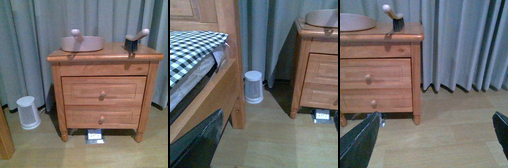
Project the fingertip-to-black-and-white checked cover at pixel x=178, y=52 vector onto the approach axis: how long is it?
21.3 cm

left or right to line up w/ the black-and-white checked cover at pixel x=178, y=52?
left

